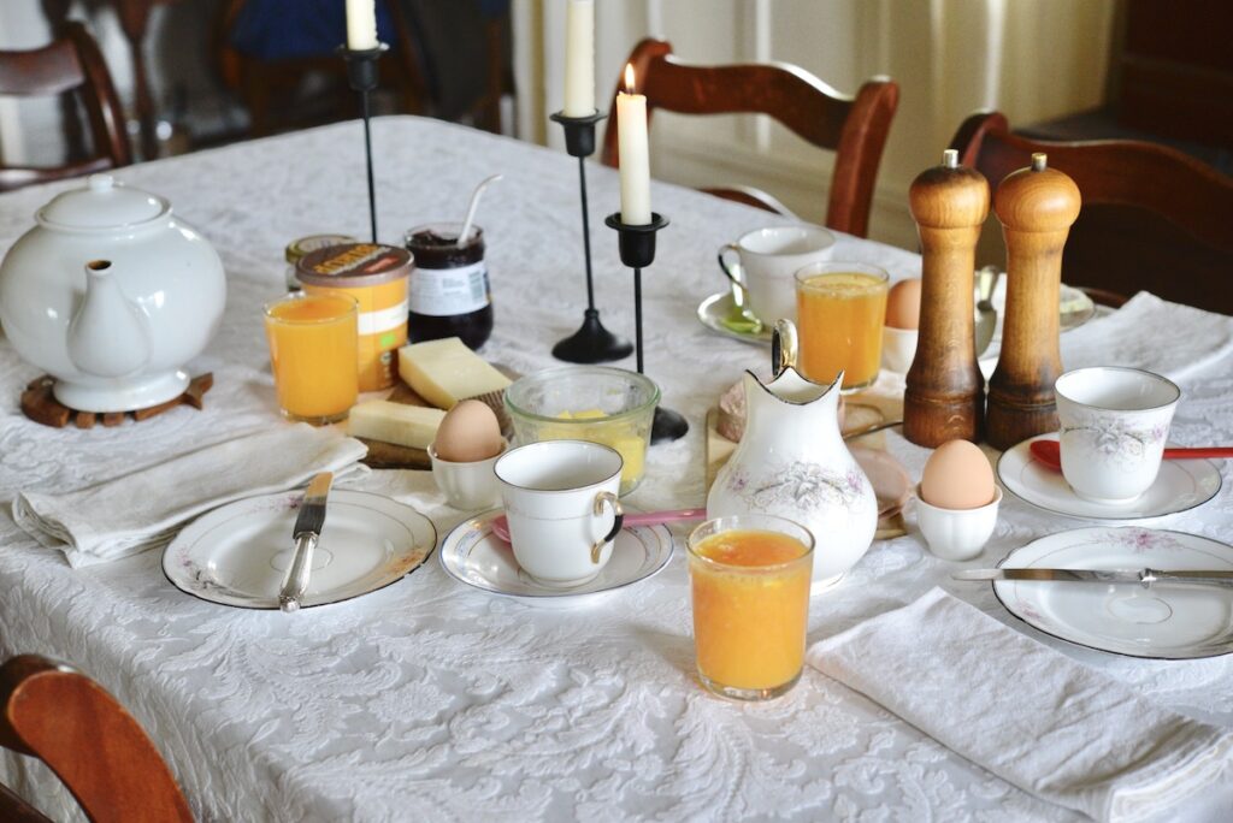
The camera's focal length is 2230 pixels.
In the real world, how long is the black candlestick holder at x=593, y=326 (m)? Round it. Number only. Answer: 0.2
Please, the length of the wooden salt mill at x=945, y=305 (m)? Round it. Number only. Answer: 0.2
Is the floral creamer pitcher or is the black candlestick holder at x=593, y=326 the farther one from the camera? Answer: black candlestick holder
How long is it, the linen napkin at x=181, y=492 (m)? Round it. Number only. Answer: 0.2
Range to the linen napkin at x=181, y=492 (m)? Round it. Number only. Answer: 1.5
